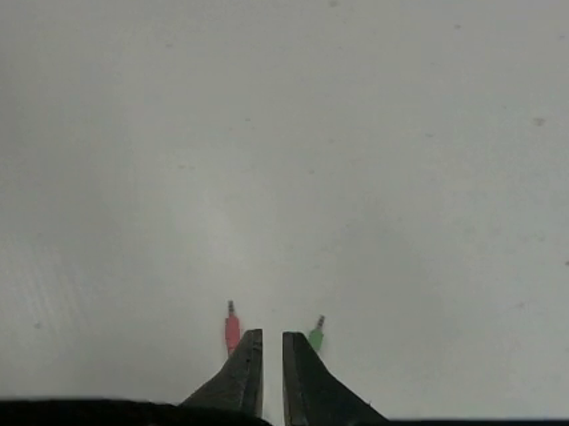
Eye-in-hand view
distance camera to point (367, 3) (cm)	42.4
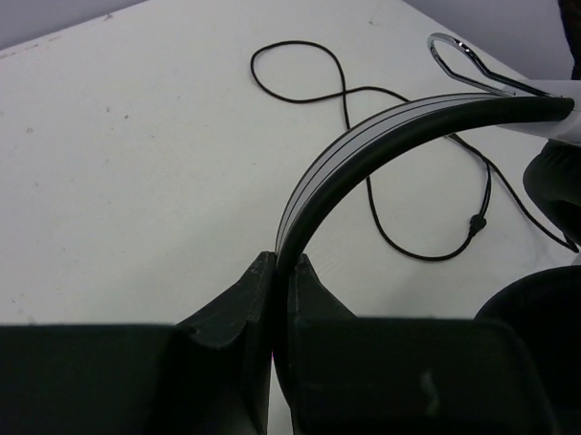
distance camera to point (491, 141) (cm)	50.4
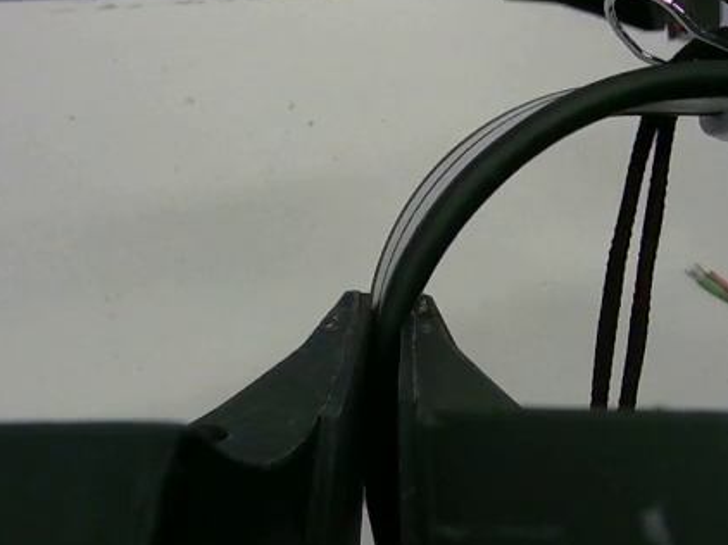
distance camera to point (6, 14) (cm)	62.1
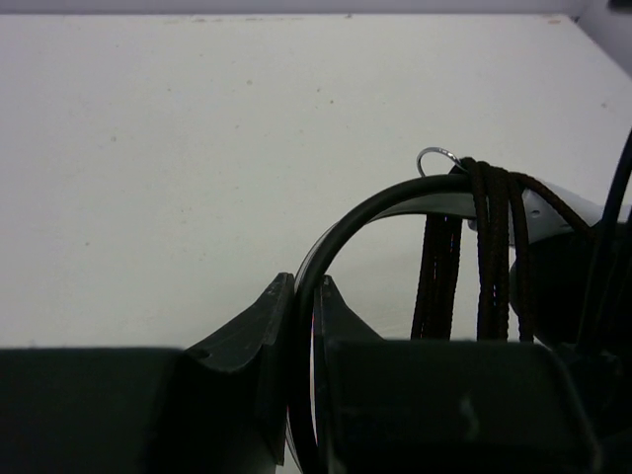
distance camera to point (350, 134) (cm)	46.4
